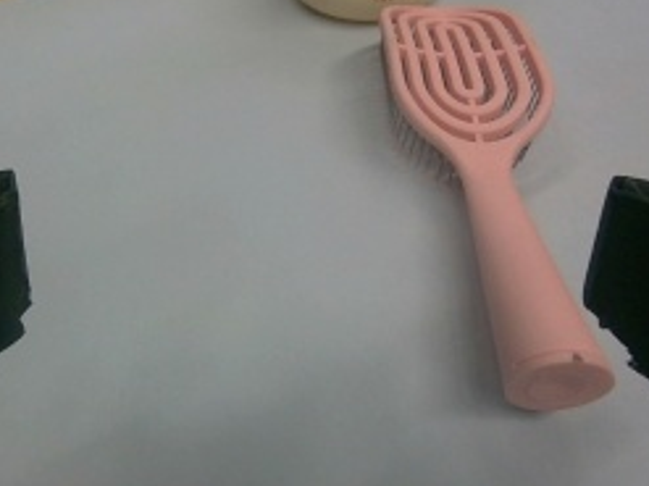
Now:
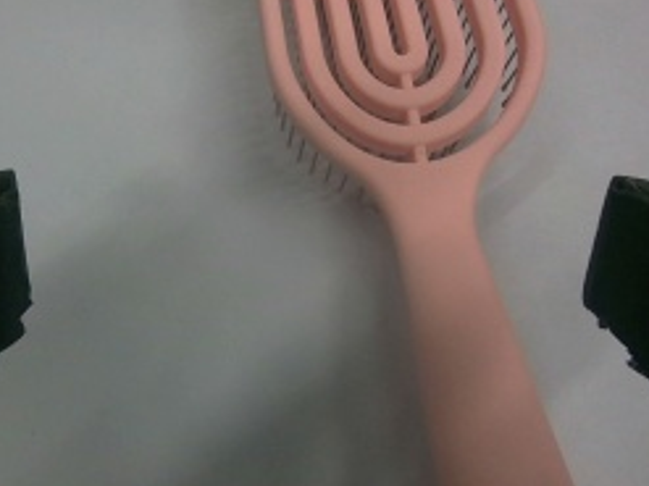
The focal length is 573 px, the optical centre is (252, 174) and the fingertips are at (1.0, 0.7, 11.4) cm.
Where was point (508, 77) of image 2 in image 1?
[532, 105]
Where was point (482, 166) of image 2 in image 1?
[515, 147]
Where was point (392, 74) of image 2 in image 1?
[463, 98]
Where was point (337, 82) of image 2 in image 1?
[432, 98]
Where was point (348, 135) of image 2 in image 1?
[437, 123]
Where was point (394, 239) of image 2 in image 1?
[462, 179]
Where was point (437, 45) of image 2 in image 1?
[490, 87]
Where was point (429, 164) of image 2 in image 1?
[483, 143]
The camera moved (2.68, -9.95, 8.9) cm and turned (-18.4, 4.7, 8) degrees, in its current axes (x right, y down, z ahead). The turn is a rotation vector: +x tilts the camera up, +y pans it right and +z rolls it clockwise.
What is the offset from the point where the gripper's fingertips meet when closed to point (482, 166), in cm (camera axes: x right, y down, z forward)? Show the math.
In image 1: (515, 147)
Lens distortion: small
Without the rotation = (515, 147) rotated by (18.4, -4.7, -8) degrees = (458, -78)
Disparity in y = -78 - 166 = -244 px
Pixels from centre = -78 - 174 = -252 px
Depth = (focal length × move down - pixels from centre × move ahead) / disparity = (573 × (-9.95) - (-252) × 8.9) / (-244) = (-5701.35 - (-2242.8)) / (-244) = -3458.55 / (-244) = 14.2 cm
Right of the camera = (x - centre x) × depth / focal length = (482 - 252) × 14.2 / 573 = 5.7 cm
Down from the camera = (y - centre y) × depth / focal length = (166 - 174) × 14.2 / 573 = -0.2 cm
Offset = (right, down, depth) - fingertips = (5.7, -0.2, 14.2) - (1.0, 0.7, 11.4) = (4.7, -0.9, 2.8) cm
If I closed now, would that point be between the fingertips? no
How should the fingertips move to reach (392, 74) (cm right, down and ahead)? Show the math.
In image 1: (463, 98)
Lens distortion: small
Without the rotation = (463, 98) rotated by (18.4, -4.7, -8) degrees = (404, -129)
Disparity in y = -129 - 74 = -203 px
Pixels from centre = -129 - 174 = -303 px
Depth = (focal length × move down - pixels from centre × move ahead) / disparity = (573 × (-9.95) - (-303) × 8.9) / (-203) = (-5701.35 - (-2696.7)) / (-203) = -3004.65 / (-203) = 14.8 cm
Right of the camera = (x - centre x) × depth / focal length = (392 - 252) × 14.8 / 573 = 3.6 cm
Down from the camera = (y - centre y) × depth / focal length = (74 - 174) × 14.8 / 573 = -2.6 cm
Offset = (right, down, depth) - fingertips = (3.6, -2.6, 14.8) - (1.0, 0.7, 11.4) = (2.6, -3.3, 3.4) cm
If I closed now, would that point be between the fingertips? no
